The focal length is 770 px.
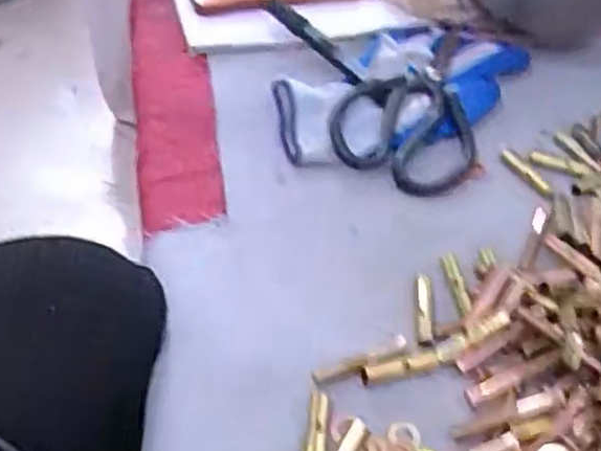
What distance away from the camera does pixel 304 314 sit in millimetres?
416

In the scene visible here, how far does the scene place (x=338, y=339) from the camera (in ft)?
1.33

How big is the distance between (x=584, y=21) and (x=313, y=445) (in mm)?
406

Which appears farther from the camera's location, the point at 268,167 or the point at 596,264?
the point at 268,167

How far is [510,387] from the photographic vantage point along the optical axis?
39.0cm

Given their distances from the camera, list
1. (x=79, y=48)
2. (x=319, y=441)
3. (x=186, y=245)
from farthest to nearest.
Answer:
(x=79, y=48)
(x=186, y=245)
(x=319, y=441)

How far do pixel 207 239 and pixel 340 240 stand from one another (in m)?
0.08

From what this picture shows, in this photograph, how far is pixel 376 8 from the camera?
60.3 cm

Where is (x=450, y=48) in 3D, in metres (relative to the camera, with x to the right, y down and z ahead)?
(0.112, -0.133, 0.570)

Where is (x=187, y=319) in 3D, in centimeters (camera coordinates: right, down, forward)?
(-5.8, 4.9, 40.9)

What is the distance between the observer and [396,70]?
0.55 metres

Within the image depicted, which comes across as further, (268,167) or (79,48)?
(79,48)

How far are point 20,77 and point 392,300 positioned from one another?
3.013ft

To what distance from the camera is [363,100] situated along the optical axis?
533 millimetres

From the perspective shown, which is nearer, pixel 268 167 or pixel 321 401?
pixel 321 401

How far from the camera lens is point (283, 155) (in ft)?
1.65

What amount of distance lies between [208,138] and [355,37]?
0.16m

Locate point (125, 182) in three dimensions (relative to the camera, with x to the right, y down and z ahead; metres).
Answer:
(-0.256, -0.063, 1.147)

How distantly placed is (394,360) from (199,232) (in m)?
0.14

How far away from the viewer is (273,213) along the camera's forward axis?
472 mm

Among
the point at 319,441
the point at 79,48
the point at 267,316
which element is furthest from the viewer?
the point at 79,48

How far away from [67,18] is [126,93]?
0.13 metres

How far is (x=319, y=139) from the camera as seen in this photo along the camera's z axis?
518mm
